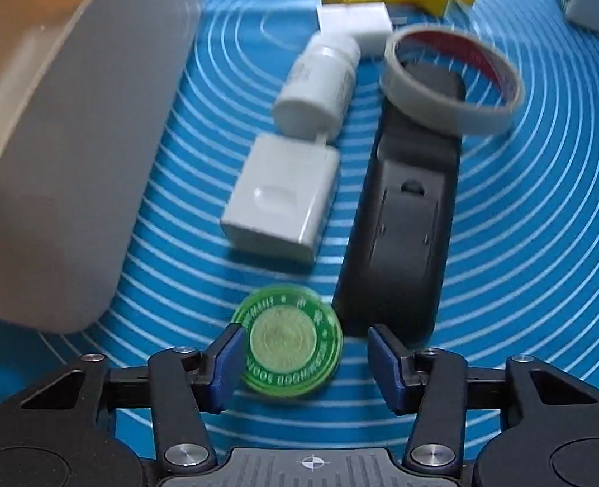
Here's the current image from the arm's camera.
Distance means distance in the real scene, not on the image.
straight-line distance the point at (440,364) to the point at (56,107): 140 mm
estimated depth of the point at (440,364): 88 mm
depth of the point at (284,19): 272 mm
the point at (253,435) range from camera: 175 mm
nearer of the point at (56,107) and the point at (276,343): the point at (56,107)
direct distance the point at (284,19)–the point at (276,343): 226 mm
point-to-point distance the point at (253,435)–the point at (175,140): 169 mm
the point at (223,425) depth: 177 mm
